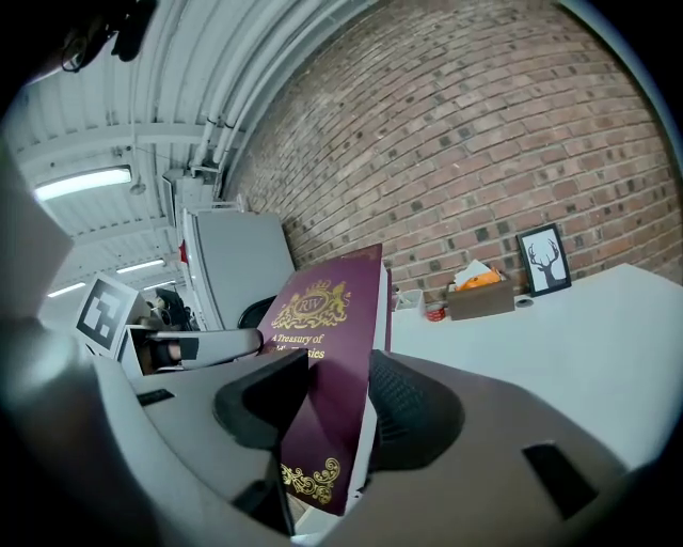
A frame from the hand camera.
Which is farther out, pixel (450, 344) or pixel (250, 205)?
pixel (250, 205)

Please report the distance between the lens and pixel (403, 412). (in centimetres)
6.4

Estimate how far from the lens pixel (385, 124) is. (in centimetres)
52.6

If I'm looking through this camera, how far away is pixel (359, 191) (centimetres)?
68.5

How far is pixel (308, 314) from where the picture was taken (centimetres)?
14.0

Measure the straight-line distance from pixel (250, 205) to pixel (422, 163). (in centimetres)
150.9

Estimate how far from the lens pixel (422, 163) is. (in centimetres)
49.6

